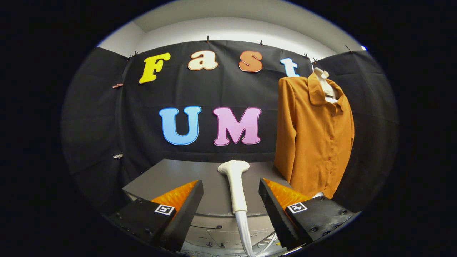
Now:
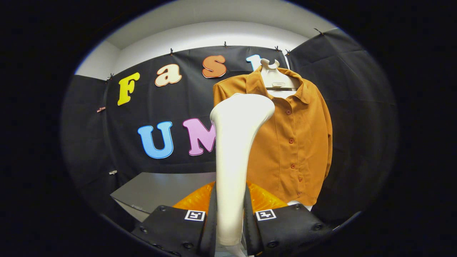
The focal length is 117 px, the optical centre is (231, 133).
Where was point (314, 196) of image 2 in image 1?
[333, 190]
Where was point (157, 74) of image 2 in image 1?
[191, 57]
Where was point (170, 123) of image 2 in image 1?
[199, 109]
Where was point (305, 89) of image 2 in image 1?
[343, 99]
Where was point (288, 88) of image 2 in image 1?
[331, 96]
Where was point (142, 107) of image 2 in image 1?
[169, 88]
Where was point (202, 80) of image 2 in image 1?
[238, 72]
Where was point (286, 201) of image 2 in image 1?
[316, 192]
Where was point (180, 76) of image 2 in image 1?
[216, 64]
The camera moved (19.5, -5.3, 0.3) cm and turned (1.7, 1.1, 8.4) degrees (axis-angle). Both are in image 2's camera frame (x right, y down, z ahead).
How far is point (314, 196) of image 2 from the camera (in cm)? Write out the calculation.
Same point in image 1: (333, 190)
Lens distortion: too large to triangulate
Depth: about 32.3 cm
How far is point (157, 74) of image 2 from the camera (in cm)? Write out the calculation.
Same point in image 1: (191, 57)
Lens distortion: too large to triangulate
Depth: about 74.2 cm
